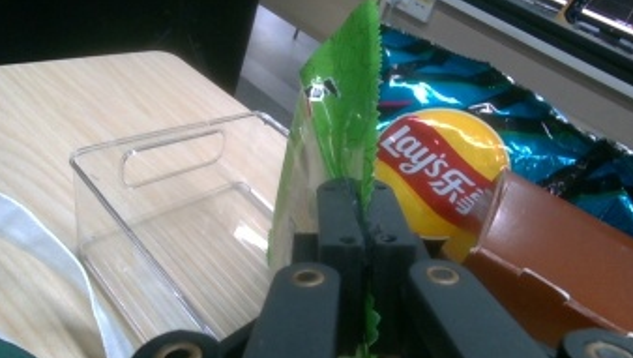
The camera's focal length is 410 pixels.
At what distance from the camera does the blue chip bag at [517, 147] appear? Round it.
16 centimetres

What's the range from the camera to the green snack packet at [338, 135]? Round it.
12 centimetres

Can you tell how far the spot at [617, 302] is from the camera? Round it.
8 centimetres

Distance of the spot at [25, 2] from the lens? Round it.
103 centimetres

